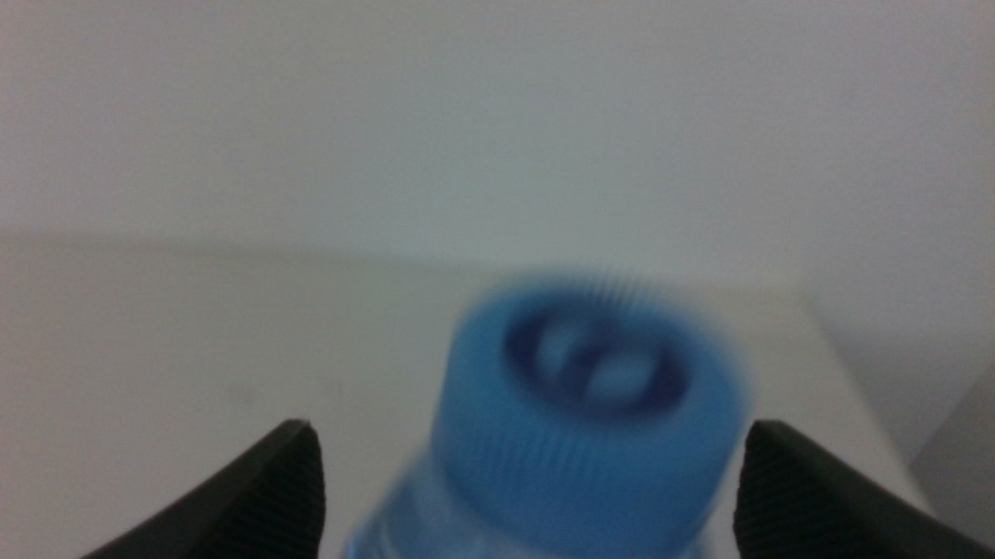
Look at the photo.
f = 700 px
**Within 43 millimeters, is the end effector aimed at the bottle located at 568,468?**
No.

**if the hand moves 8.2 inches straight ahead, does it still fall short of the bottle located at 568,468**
No.

